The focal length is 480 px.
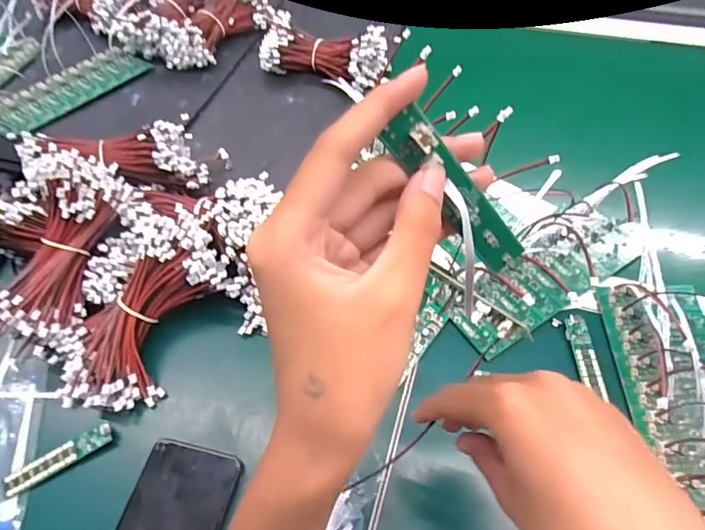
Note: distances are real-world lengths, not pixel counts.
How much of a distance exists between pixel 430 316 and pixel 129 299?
253 millimetres

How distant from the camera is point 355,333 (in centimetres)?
16.0

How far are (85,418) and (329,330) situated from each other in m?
0.34

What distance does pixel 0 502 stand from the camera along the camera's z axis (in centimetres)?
35.4

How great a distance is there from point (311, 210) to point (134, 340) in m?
0.30

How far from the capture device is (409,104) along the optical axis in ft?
0.56

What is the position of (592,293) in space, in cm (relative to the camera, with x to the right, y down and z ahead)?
(21.6, 2.6, 43.2)

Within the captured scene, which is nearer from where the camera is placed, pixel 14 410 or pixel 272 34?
pixel 14 410

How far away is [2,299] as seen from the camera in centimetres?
37.7

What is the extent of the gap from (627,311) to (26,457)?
1.632 feet

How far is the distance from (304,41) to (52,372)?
46.4 cm

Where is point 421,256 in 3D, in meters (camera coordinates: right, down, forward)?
(0.024, -0.003, 0.169)

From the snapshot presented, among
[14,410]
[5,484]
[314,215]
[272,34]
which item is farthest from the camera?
[272,34]

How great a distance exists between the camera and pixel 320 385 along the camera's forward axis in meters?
0.16

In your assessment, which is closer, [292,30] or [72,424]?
[72,424]

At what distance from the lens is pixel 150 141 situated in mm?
459

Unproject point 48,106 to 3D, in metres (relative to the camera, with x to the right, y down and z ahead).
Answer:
(-0.356, -0.185, 0.563)

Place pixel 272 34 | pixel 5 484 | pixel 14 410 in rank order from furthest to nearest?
pixel 272 34 > pixel 14 410 > pixel 5 484

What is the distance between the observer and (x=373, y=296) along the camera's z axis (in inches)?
6.33

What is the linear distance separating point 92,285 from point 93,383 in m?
0.09

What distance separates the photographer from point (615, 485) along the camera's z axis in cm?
17.1

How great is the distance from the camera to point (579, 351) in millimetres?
394

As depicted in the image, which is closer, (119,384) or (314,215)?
(314,215)
